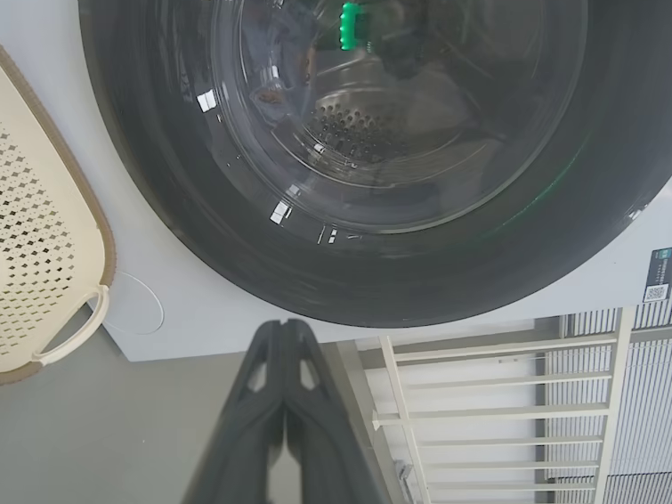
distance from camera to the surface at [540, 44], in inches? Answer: 13.2 inches.
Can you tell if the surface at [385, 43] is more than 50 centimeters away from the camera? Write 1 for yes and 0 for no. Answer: 0
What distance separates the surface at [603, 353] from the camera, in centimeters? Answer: 149.7 centimeters.
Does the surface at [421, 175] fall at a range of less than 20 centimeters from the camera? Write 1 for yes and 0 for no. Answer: 0
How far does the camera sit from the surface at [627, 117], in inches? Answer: 13.0 inches.
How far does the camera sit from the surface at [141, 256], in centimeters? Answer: 47.5 centimeters.
